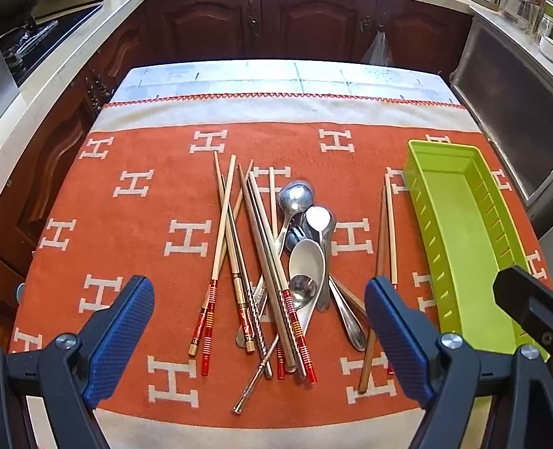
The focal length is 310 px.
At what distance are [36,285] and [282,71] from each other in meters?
0.519

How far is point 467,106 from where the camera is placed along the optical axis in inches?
33.70

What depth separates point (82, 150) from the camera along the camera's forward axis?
0.384m

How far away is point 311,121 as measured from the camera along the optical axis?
0.425 metres

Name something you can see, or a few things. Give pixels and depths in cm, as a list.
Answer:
- orange cloth (149, 227): 32.2 cm
- green tray (419, 197): 32.7 cm

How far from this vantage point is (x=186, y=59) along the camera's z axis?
0.865m

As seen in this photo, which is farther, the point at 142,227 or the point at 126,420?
the point at 142,227

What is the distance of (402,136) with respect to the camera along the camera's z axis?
1.374 feet

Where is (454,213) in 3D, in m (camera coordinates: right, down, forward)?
(0.227, -0.008, 0.343)

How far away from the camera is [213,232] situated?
323mm

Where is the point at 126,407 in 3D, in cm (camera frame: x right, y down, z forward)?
(-13.2, 17.2, 21.8)

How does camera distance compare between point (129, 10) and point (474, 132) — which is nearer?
point (474, 132)

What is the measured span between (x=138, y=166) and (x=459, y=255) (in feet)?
1.374

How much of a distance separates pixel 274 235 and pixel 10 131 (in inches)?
14.71

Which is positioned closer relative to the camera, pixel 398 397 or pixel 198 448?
pixel 198 448

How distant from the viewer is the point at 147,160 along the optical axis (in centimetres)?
37.5

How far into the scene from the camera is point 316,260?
0.945ft

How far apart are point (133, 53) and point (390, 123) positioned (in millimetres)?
693
